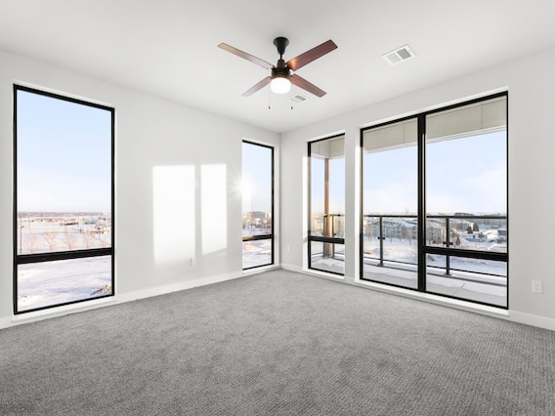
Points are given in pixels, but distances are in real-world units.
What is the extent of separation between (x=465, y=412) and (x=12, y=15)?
4.35 metres

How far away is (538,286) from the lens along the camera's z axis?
9.01ft

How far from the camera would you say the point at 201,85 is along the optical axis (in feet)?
12.0

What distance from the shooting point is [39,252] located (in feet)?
10.7

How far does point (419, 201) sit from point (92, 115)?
440 centimetres

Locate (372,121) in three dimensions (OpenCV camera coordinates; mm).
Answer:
(1438, -1302, 4232)

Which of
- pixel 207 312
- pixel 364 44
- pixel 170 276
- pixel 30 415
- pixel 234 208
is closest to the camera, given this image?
pixel 30 415

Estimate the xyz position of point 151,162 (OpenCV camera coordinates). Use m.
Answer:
(-1.71, -0.62, 3.98)

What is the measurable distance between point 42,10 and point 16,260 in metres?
2.40

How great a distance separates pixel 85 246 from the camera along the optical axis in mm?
3553

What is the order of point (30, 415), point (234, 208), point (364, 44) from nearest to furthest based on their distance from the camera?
1. point (30, 415)
2. point (364, 44)
3. point (234, 208)

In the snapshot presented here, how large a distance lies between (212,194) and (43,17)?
2.76m

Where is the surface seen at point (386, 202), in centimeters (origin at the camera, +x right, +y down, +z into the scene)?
(174, -9, 448)

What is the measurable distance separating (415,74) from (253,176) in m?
3.12

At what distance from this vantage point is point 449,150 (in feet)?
12.7

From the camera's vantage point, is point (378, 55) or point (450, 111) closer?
point (378, 55)

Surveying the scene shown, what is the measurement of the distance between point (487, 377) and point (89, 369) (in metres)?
2.86

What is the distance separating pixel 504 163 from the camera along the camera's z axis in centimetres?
343

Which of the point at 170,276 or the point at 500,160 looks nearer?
the point at 500,160

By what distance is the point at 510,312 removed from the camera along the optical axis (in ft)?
9.58

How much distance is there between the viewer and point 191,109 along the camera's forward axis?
441cm

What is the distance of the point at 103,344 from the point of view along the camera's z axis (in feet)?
8.46

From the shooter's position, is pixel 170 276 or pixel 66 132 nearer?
pixel 66 132
